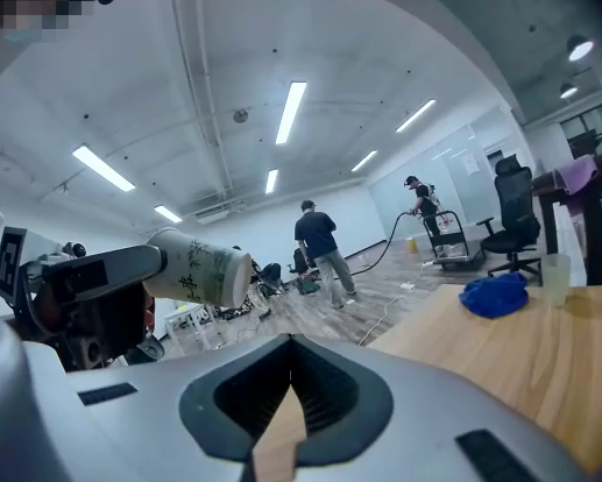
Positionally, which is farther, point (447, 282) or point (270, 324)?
point (270, 324)

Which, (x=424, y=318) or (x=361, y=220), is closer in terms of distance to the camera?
(x=424, y=318)

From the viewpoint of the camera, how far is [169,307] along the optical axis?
4442mm

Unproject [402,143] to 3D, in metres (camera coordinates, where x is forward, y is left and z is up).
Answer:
(4.786, -3.189, 3.053)

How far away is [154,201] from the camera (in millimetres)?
3498

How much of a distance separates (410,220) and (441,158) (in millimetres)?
2168

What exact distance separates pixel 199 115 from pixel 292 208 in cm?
422.9

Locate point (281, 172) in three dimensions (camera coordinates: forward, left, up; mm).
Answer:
(5484, 622, 2210)

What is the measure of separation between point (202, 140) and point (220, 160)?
960 mm

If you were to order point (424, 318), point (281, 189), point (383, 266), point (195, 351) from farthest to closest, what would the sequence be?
point (281, 189)
point (383, 266)
point (195, 351)
point (424, 318)

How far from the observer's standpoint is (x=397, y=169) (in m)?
5.24

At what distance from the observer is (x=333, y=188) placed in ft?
20.88

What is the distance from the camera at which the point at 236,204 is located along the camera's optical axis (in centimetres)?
516.4

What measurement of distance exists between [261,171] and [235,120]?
307.6 cm

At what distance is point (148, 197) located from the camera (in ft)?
10.57

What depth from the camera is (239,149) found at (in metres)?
3.60

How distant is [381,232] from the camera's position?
6.66 meters
